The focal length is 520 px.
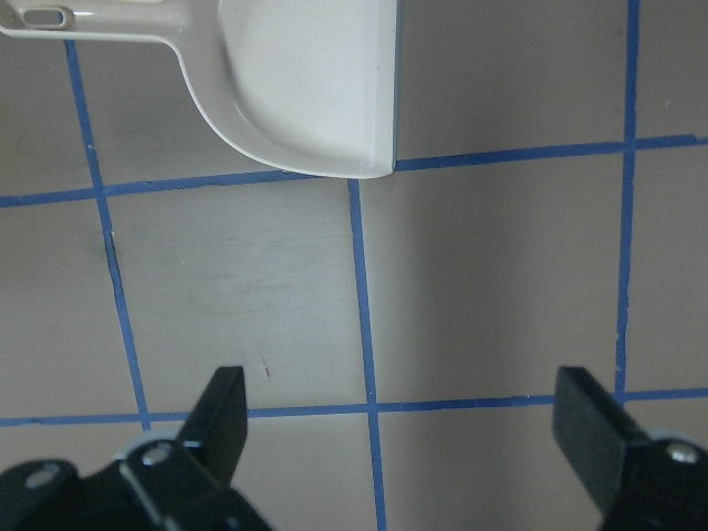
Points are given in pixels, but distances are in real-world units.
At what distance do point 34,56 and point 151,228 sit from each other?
0.178 metres

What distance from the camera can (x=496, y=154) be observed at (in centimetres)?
44.9

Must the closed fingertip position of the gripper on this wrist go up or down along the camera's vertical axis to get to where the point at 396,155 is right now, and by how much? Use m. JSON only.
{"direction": "up", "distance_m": 0.133}

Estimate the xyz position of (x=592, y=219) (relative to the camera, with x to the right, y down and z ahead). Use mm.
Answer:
(203, -39, 457)

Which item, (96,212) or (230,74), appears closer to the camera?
(230,74)

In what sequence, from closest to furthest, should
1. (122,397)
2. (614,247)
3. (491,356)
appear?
(614,247) → (491,356) → (122,397)

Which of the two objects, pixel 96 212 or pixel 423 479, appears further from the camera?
pixel 423 479

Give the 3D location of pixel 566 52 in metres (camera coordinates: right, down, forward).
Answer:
(0.168, -0.174, 0.425)

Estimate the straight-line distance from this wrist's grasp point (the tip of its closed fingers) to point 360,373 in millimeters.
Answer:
357

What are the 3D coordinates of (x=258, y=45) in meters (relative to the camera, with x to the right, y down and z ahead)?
(-0.089, -0.185, 0.440)

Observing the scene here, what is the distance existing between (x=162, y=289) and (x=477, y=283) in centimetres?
30.1

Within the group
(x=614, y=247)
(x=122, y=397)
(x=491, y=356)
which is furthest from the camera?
(x=122, y=397)

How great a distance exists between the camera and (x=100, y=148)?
1.545 feet

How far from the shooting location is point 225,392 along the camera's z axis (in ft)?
0.415

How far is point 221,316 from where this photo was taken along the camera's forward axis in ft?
1.653

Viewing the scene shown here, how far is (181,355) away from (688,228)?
0.488m

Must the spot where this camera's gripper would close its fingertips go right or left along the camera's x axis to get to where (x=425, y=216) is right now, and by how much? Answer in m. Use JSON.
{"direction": "right", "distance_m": 0.045}

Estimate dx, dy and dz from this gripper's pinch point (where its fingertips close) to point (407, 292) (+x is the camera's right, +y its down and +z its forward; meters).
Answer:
(0.031, -0.011, 0.326)

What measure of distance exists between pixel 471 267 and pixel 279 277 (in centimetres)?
18.0

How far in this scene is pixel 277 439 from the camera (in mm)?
535

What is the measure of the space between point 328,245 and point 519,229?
0.174 m

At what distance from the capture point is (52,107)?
465mm

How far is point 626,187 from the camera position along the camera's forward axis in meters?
0.449

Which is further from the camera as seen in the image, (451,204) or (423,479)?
(423,479)

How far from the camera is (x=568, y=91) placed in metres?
0.433

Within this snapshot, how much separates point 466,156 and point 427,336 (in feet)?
0.563

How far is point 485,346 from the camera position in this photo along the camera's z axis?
494 mm
